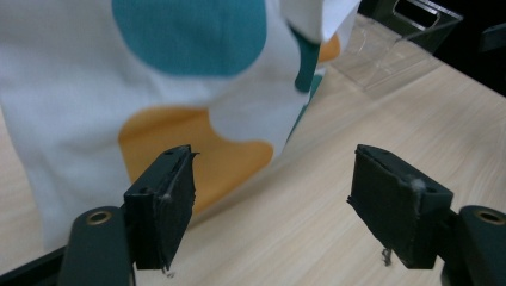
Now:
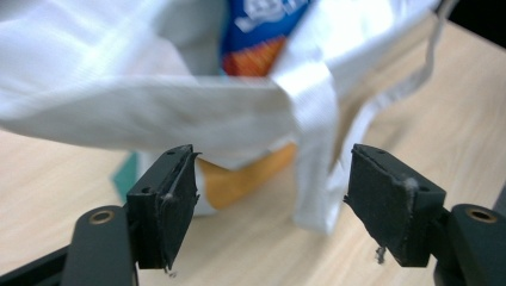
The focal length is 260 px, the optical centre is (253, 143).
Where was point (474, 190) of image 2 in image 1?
hidden
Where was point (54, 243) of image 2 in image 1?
out of view
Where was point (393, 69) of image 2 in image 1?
[386, 95]
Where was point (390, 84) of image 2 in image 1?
[383, 109]
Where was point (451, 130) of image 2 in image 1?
[448, 163]
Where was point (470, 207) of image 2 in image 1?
on the gripper
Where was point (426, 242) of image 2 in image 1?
on the gripper
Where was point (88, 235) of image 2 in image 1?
on the gripper
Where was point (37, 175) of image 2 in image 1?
out of view
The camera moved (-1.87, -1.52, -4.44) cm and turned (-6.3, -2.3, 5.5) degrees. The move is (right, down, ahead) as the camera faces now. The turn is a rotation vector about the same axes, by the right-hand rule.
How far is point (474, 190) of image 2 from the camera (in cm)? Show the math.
Match in image 1: hidden, so can't triangulate
Estimated depth: about 29.9 cm
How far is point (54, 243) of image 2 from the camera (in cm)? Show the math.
Match in image 1: out of view, so can't triangulate
Estimated depth: about 21.1 cm
